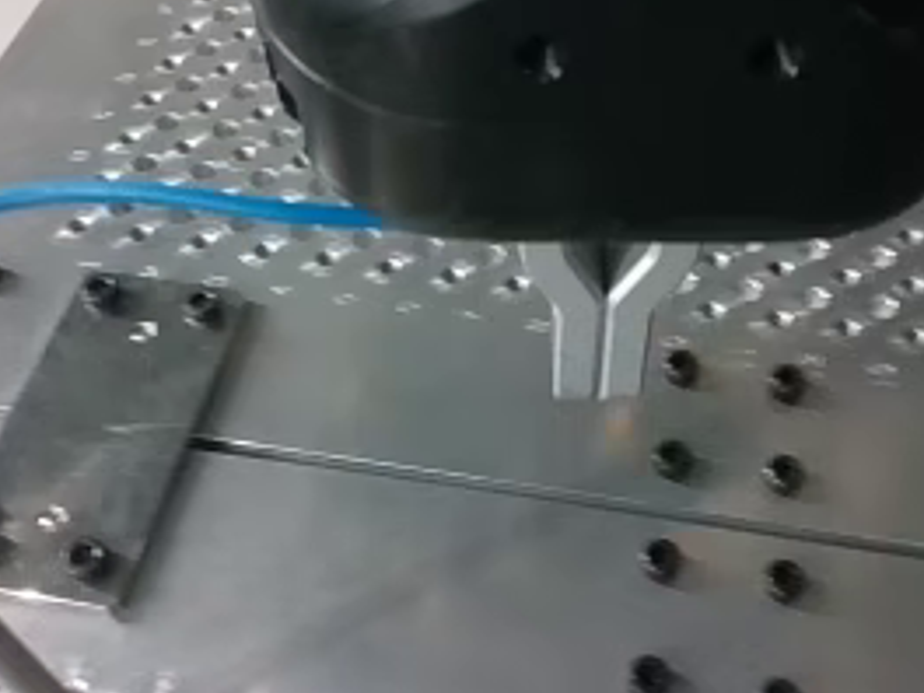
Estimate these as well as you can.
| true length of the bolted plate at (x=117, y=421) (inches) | 3.7 |
